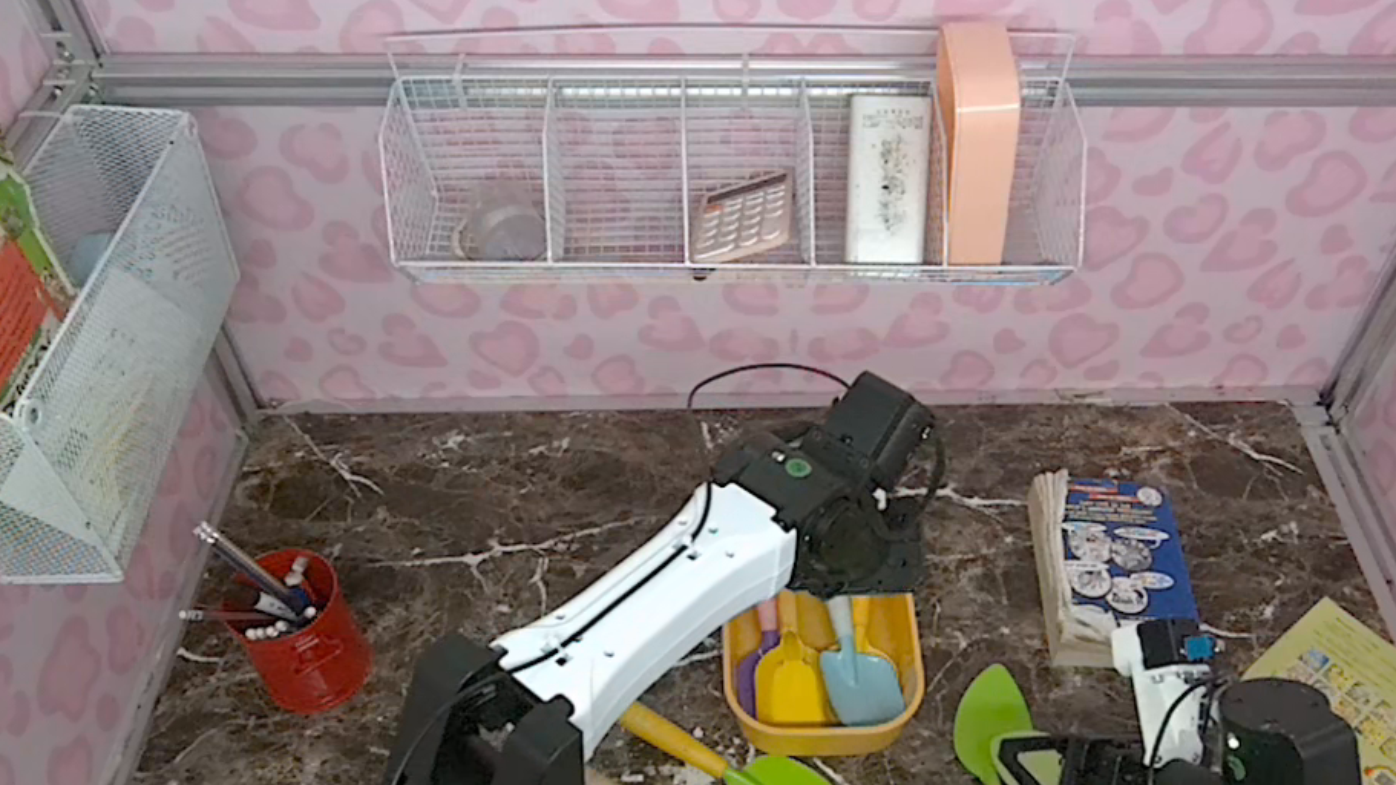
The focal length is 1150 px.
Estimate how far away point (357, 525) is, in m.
1.14
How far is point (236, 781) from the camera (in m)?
0.96
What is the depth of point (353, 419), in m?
1.23
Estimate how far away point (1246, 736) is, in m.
0.62
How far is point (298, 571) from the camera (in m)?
0.97
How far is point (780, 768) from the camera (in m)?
0.96
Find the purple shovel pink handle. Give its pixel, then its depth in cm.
(748, 670), 100.6 cm
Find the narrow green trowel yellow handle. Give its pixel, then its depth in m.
(995, 707), 0.987 m
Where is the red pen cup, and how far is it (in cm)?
(285, 606), 97.0 cm
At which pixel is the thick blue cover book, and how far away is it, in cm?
(1111, 555), 107.2 cm
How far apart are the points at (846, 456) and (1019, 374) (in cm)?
60.6
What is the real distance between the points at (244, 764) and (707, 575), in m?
0.57
